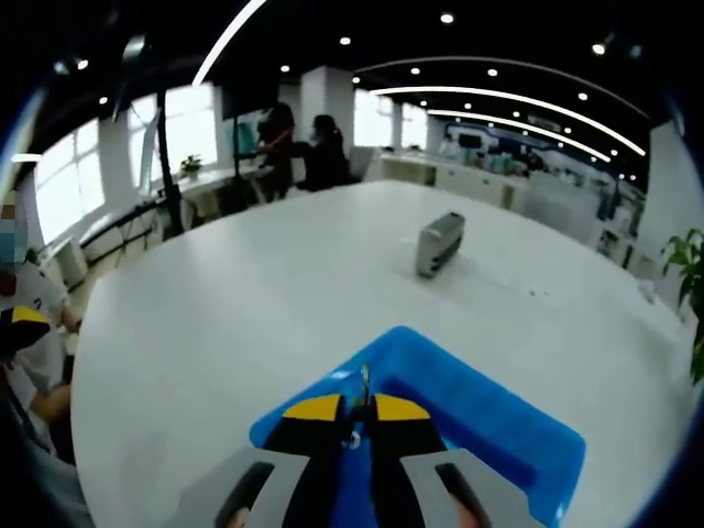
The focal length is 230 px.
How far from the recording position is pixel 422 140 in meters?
4.96

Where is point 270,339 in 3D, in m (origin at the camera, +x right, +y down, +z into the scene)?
(-0.085, 0.059, 0.216)

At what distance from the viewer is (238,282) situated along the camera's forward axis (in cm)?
29.8

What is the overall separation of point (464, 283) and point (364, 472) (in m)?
0.27

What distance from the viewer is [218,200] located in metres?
1.94

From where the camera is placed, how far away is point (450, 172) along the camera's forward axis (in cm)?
211.0

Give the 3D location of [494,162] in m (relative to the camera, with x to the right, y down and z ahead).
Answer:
(2.789, -2.371, 3.626)

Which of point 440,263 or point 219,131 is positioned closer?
point 440,263

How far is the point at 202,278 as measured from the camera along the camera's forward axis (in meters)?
0.30

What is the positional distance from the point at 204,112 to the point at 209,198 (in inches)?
76.33

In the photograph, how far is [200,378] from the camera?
0.548ft

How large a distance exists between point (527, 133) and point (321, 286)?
6081 mm

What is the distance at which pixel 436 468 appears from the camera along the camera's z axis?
0.150 ft

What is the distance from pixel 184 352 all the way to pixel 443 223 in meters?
0.36

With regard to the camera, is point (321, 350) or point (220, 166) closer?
point (321, 350)

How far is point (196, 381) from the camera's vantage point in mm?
164

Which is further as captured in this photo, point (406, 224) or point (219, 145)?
point (219, 145)

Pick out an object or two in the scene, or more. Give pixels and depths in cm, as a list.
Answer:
- blue plastic container [495,430]: 11.3 cm
